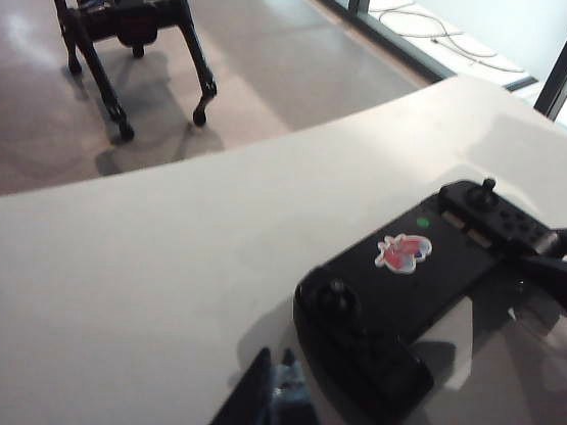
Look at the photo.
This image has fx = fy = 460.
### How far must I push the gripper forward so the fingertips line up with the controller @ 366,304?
17.3 cm

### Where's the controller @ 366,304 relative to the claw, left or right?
right

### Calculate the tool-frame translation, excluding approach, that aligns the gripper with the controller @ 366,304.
right by 4.0 cm, down by 14.9 cm

